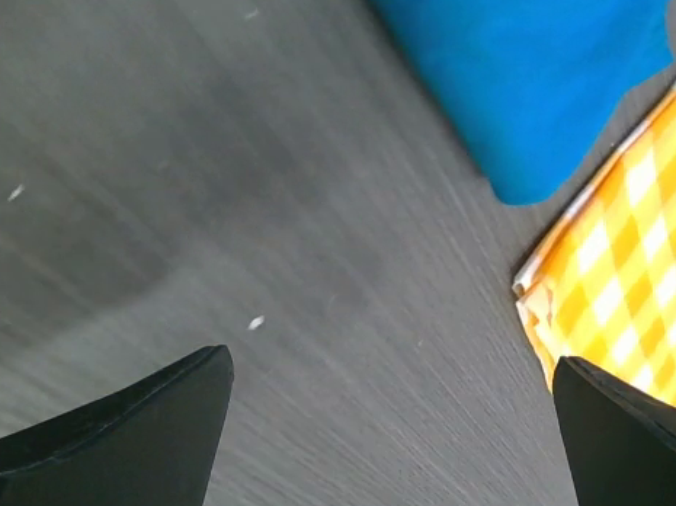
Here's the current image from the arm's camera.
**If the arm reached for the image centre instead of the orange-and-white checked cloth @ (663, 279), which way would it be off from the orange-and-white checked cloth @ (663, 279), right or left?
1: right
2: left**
2

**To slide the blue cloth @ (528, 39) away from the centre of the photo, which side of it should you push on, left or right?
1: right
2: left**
2

